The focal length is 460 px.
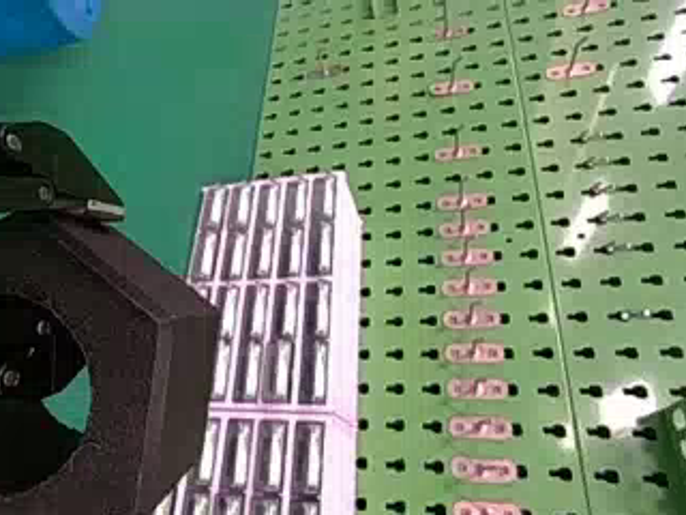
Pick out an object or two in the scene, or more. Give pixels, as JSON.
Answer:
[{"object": "nut", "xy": [127, 355]}]

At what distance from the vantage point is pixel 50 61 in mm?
425

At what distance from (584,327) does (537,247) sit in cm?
13.1

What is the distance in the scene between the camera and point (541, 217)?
0.73 metres

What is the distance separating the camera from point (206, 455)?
1.684ft

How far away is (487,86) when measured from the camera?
2.826ft

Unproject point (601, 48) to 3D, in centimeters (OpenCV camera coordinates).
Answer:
(45.2, -36.8, 84.5)

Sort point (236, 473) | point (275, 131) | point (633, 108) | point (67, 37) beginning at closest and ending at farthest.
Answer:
1. point (67, 37)
2. point (236, 473)
3. point (633, 108)
4. point (275, 131)

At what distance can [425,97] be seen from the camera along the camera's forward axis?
88.2 cm

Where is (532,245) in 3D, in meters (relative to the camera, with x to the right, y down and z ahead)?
(0.281, -0.017, 0.711)

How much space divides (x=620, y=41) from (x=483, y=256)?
48.0cm

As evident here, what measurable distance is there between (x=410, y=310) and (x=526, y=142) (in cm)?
34.8

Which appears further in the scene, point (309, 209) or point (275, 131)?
point (275, 131)

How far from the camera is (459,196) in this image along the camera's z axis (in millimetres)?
775

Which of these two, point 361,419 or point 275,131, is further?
point 275,131

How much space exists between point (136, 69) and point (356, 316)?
1.463 ft

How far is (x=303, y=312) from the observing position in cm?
57.4

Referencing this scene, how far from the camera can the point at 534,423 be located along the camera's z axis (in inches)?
23.83
